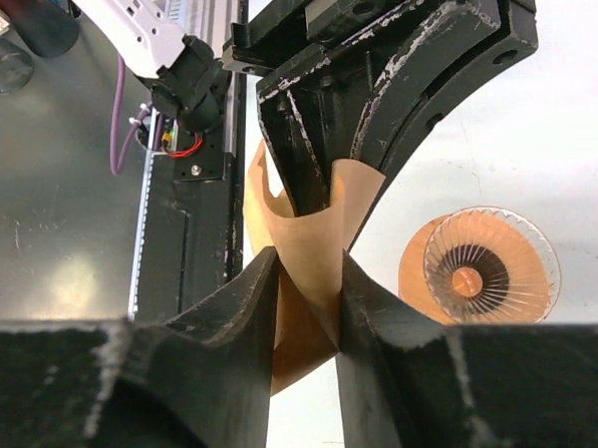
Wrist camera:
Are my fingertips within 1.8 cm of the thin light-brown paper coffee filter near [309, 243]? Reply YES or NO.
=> NO
